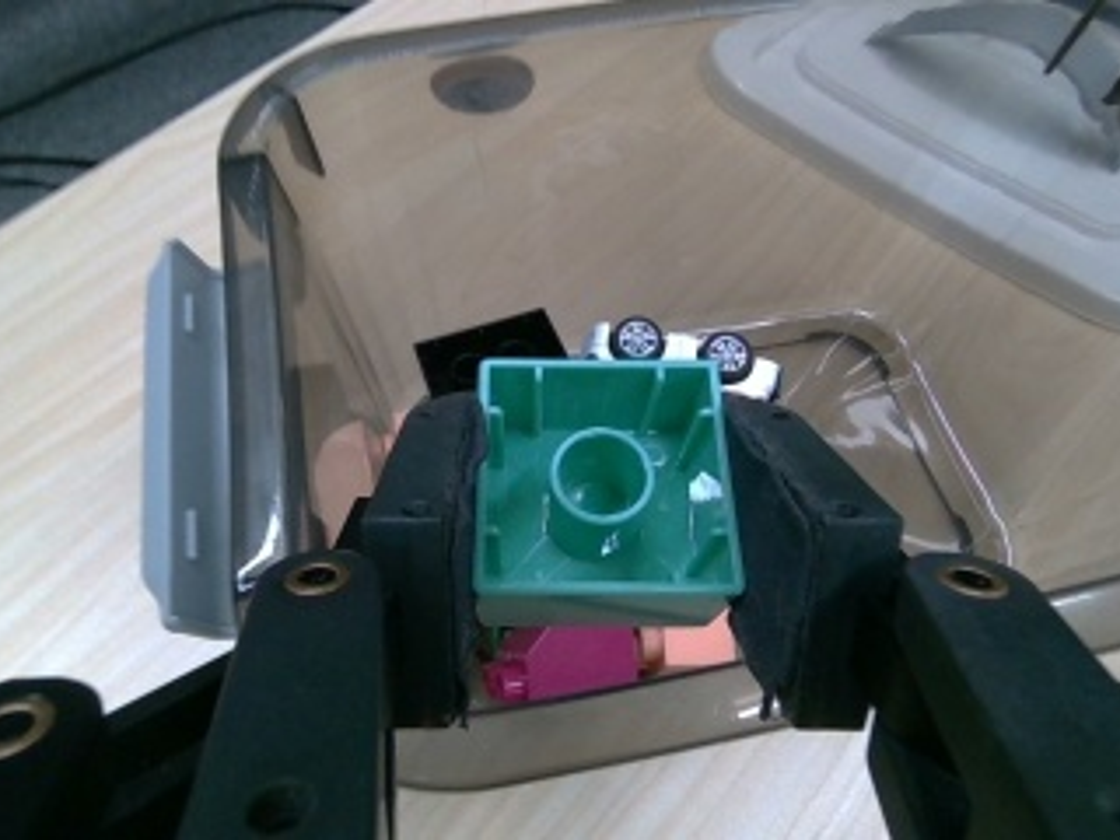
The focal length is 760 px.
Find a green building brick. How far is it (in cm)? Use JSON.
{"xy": [600, 488], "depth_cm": 10.4}
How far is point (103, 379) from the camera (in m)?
0.286
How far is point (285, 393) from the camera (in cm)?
14.0
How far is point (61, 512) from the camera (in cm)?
26.1
